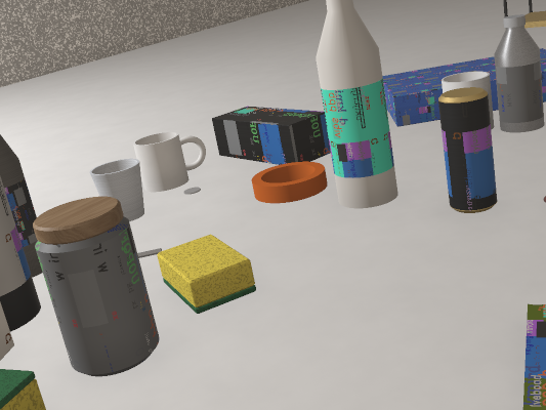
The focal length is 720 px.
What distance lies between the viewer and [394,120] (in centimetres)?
124.6

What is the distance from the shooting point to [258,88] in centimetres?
181.7

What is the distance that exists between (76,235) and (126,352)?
0.367 feet

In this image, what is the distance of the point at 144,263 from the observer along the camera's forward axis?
0.848m

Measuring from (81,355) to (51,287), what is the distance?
0.209 feet

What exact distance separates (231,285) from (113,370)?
0.484 feet

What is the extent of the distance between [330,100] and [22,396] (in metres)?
0.481

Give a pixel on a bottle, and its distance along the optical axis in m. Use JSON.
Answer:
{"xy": [353, 96], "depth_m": 0.843}

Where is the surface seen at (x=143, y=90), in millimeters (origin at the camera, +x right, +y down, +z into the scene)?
(-382, -338, 2132)

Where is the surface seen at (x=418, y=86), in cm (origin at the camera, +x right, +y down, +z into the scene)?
(25.2, -20.5, 124.8)

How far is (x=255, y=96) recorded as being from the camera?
5.640ft

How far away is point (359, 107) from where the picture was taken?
0.847m

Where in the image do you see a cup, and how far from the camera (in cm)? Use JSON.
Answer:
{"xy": [121, 185], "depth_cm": 98.0}

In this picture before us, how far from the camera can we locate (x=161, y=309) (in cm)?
72.7

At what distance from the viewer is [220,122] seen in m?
1.220

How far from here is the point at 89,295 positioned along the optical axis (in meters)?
0.591

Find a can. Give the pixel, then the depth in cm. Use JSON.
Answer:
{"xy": [468, 149], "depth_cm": 78.4}
